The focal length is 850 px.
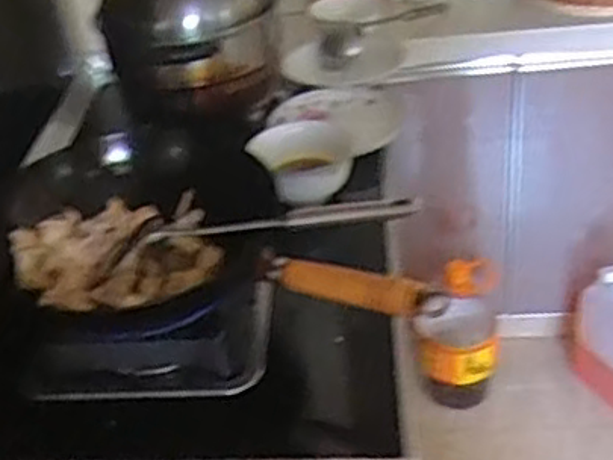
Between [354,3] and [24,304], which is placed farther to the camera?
[354,3]

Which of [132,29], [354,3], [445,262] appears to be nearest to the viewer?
[132,29]

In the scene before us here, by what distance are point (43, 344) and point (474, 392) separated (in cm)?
117.7

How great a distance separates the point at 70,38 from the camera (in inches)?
53.74

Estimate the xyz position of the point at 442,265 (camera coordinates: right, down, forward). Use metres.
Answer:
(0.265, 0.070, 1.676)

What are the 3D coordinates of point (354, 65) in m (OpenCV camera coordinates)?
(0.081, -0.279, 1.439)

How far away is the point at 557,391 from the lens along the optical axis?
1835mm

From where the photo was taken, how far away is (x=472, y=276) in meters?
1.692

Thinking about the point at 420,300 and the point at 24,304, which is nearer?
the point at 420,300

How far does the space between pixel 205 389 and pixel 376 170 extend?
0.481 m

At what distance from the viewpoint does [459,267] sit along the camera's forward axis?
1673 mm

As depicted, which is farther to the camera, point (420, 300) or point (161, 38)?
point (161, 38)

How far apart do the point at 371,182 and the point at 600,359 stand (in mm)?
781

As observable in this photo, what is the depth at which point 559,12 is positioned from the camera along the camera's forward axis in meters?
1.489

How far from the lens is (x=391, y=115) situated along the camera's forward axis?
123.8 centimetres

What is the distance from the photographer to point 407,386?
5.698 ft

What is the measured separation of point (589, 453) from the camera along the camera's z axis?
5.458 ft

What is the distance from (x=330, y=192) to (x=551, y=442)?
896 millimetres

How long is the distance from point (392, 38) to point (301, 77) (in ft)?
0.643

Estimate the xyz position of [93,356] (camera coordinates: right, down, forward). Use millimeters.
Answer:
(-220, 130, 861)

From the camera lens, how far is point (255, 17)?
44.96 inches

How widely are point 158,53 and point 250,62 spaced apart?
119 millimetres

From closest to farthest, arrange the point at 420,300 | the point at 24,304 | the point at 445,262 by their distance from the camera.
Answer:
the point at 420,300, the point at 24,304, the point at 445,262
